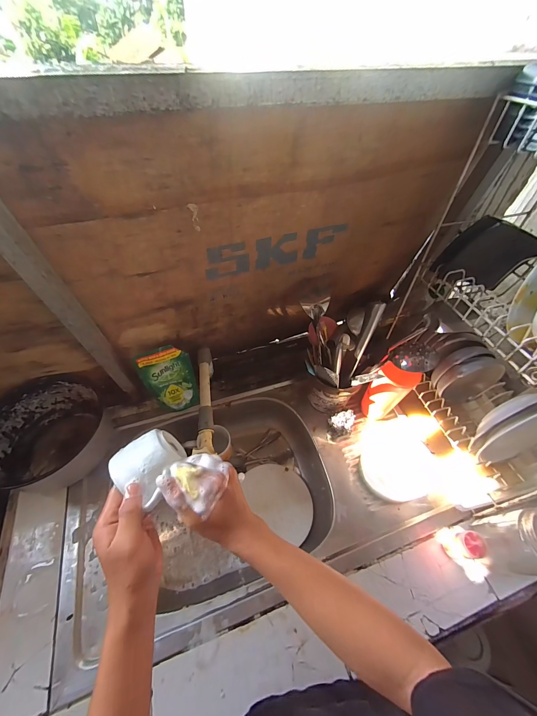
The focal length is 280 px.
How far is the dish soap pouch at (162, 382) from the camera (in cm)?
66.1
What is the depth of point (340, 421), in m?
0.66
